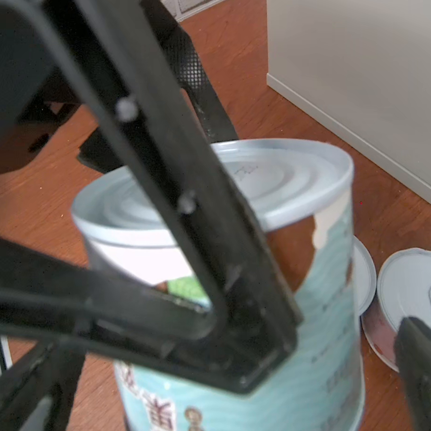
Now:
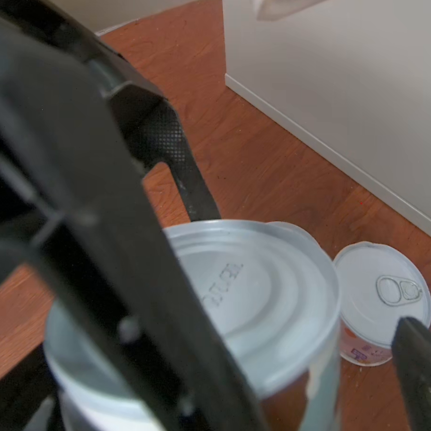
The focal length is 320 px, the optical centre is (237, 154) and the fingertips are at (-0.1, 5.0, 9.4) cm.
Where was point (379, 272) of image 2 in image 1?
out of view
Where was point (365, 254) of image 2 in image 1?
[416, 260]
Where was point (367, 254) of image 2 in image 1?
[418, 261]
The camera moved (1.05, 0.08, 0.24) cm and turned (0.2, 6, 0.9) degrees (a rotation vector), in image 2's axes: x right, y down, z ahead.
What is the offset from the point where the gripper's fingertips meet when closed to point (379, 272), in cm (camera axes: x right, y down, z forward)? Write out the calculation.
In image 1: out of view, so can't triangulate
Depth by eye ≈ 25.2 cm
Right of the camera ≈ 11.2 cm
Down from the camera ≈ 8.7 cm
Offset = (right, down, depth) - fingertips = (11.2, 8.7, 25.2) - (-0.1, 5.0, 9.4) = (11.3, 3.7, 15.8) cm
Between the fingers? no
